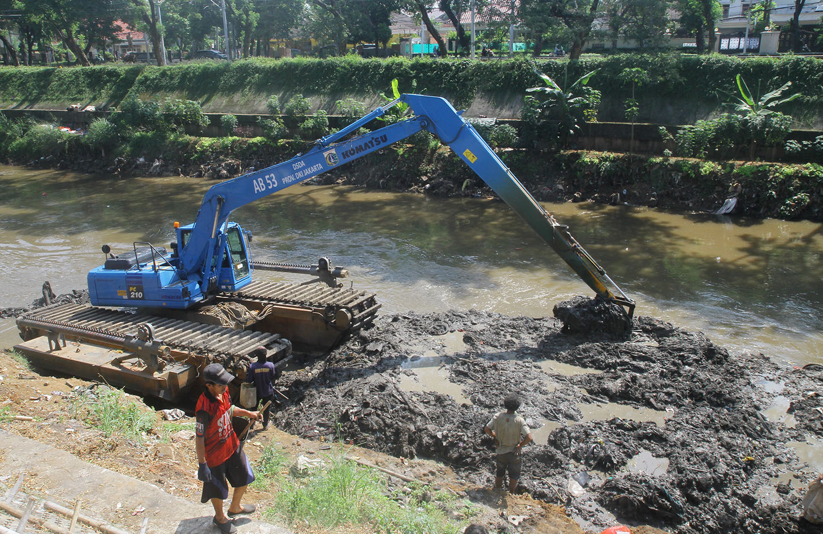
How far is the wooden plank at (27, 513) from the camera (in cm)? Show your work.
Edge pixels: (34, 497), (19, 533)
Real span ≈ 30.5 cm
Span in the image = √((34 - 19)² + (533 - 497)²) = 39 px
Focal length ≈ 590 px
Distance from the camera = focal length × real span / span in the image = 590 × 30.5 / 39 = 461.4 cm
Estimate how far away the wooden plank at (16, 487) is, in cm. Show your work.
Edge pixels: (24, 473), (6, 501)
Real span ≈ 28.6 cm
Span in the image = √((24 - 6)² + (501 - 473)²) = 33 px
Distance from the camera = focal length × real span / span in the image = 590 × 28.6 / 33 = 511.3 cm
